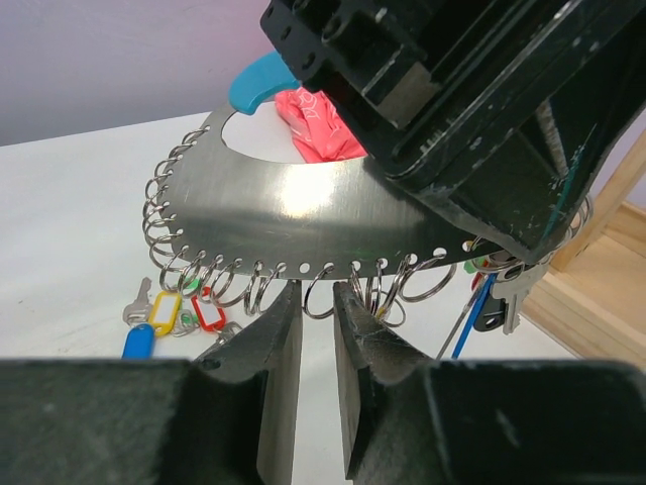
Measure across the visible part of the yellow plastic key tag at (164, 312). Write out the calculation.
True size ≈ 4.1 cm
Endpoints: (156, 335), (171, 293)
Size in pixels = √((171 - 156)² + (335 - 293)²) = 45 px
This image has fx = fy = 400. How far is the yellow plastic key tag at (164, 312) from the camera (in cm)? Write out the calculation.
Distance = focal length × true size / size in pixels = 400 × 4.1 / 45 = 36.4 cm
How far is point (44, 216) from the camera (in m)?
0.426
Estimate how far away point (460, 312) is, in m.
0.390
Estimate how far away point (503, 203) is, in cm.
8.4
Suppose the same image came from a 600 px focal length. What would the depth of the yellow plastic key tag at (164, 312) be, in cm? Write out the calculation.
Distance = focal length × true size / size in pixels = 600 × 4.1 / 45 = 54.7 cm
